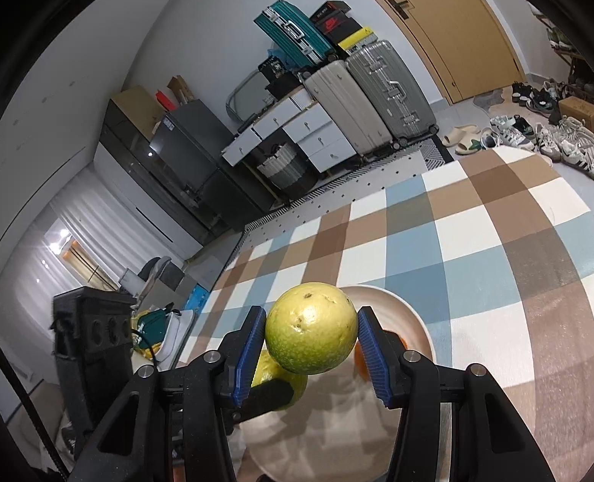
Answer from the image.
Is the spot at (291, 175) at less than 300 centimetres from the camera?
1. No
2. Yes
2. Yes

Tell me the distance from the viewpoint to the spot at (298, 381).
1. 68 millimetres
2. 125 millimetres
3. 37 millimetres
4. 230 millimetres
2. 125 millimetres

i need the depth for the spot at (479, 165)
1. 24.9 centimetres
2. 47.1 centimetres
1. 24.9 centimetres

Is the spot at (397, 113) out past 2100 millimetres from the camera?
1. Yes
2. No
2. No

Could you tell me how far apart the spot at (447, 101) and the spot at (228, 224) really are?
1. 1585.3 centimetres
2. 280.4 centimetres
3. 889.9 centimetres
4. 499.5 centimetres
2. 280.4 centimetres

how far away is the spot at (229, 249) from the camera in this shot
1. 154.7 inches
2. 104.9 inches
2. 104.9 inches

